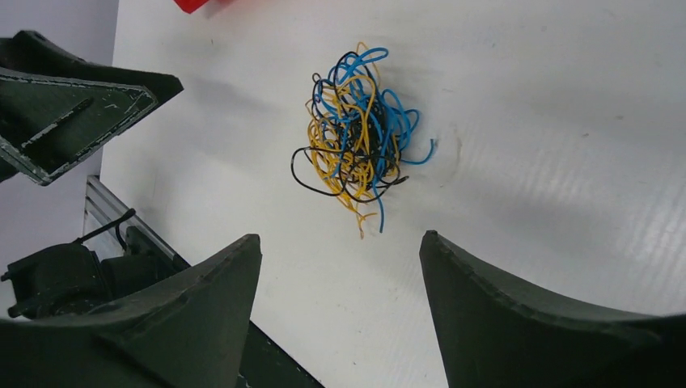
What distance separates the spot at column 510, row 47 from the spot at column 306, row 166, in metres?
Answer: The estimated distance from the spot at column 306, row 166 to the spot at column 510, row 47 is 0.183 meters.
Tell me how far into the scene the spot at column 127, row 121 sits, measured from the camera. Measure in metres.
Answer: Relative to the camera, the spot at column 127, row 121 sits at a depth of 0.228 meters.
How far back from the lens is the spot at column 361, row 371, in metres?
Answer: The depth of the spot at column 361, row 371 is 0.284 meters.
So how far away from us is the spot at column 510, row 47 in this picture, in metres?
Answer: In this image, the depth of the spot at column 510, row 47 is roughly 0.211 meters.
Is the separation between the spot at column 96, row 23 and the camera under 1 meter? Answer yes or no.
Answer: Yes.
